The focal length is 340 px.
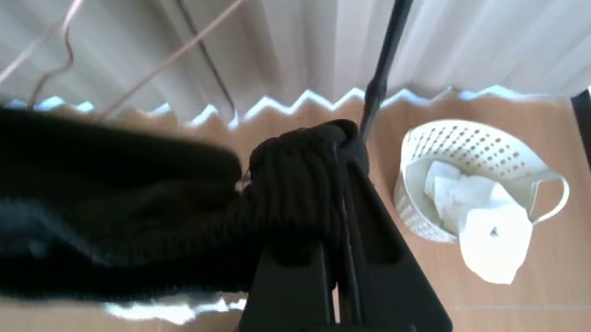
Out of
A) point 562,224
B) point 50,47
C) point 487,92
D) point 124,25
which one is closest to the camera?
point 124,25

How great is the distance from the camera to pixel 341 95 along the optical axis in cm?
142.4

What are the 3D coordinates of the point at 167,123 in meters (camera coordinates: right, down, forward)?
(-0.561, -0.185, 1.503)

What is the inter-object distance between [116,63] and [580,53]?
5.181 feet

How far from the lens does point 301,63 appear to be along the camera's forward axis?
124.5cm

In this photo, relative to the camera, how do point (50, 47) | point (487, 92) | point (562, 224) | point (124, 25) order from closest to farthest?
1. point (124, 25)
2. point (50, 47)
3. point (562, 224)
4. point (487, 92)

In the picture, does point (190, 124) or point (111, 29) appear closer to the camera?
point (111, 29)

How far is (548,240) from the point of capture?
49.26 inches

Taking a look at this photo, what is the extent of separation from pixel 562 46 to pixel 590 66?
0.200m

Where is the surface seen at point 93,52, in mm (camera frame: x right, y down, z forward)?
(-649, -364, 1098)

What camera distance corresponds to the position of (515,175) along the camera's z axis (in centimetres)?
110.1

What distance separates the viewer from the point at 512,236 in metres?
0.917

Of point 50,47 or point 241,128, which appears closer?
point 50,47

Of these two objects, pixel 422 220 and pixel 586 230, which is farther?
pixel 586 230

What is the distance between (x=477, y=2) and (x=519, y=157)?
1.607 feet

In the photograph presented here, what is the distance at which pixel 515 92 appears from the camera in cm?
143.1

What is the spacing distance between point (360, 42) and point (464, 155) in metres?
0.558

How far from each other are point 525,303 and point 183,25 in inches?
57.16

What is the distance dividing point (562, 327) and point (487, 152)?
0.669m

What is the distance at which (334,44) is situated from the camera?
107.0 centimetres

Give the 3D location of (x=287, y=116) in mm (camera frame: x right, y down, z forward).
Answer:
(-32, -214, 1484)

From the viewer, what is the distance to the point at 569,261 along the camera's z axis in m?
1.224

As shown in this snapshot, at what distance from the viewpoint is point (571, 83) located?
131.6cm
